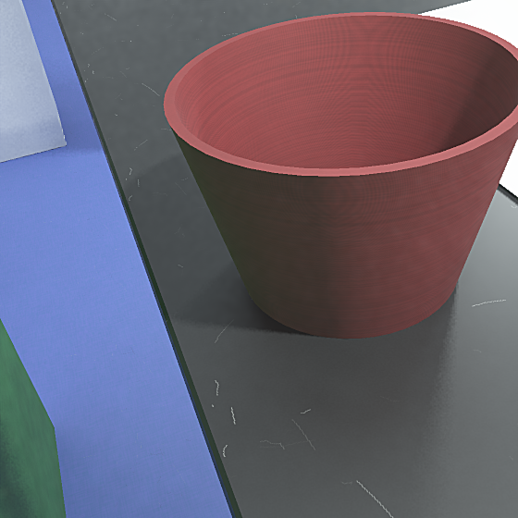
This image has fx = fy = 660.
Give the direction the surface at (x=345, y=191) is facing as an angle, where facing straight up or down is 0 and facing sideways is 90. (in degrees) 78°
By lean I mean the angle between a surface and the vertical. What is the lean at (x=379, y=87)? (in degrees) 12°
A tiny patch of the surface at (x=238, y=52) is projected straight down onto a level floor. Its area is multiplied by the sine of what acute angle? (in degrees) 12°
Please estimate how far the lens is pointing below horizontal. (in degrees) 39°
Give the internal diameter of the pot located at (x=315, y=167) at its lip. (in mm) 134 millimetres
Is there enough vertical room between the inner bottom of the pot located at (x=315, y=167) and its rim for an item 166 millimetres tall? no
